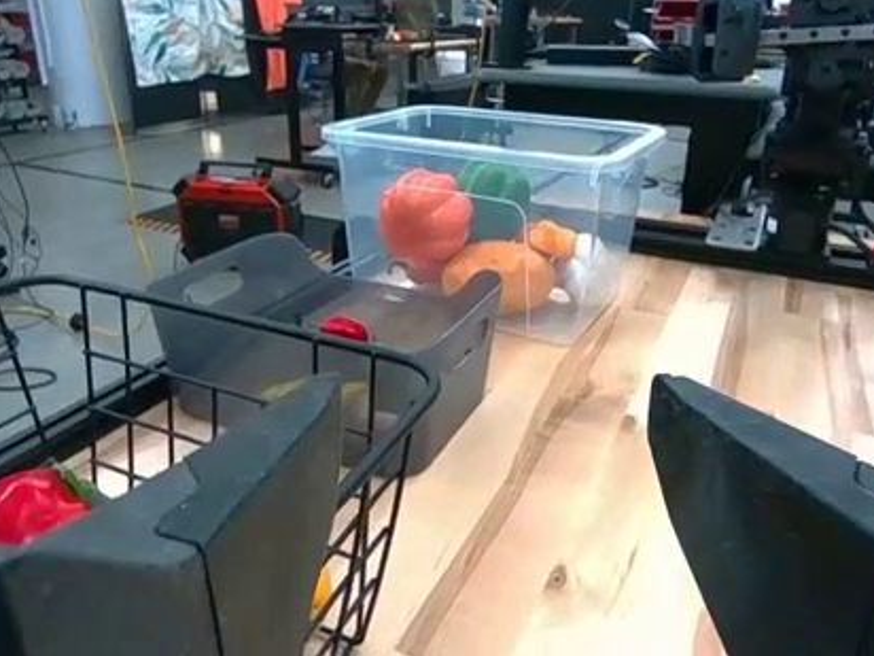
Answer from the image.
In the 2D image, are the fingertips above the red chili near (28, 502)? yes
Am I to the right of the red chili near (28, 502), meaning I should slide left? yes
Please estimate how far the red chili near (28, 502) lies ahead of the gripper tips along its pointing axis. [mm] around 117 mm
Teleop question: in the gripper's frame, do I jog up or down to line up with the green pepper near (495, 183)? down
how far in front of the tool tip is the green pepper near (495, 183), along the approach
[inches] around 15.7 in
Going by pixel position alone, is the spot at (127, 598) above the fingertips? no
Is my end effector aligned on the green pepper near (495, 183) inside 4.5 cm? no
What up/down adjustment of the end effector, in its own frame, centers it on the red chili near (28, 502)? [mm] 111 mm down
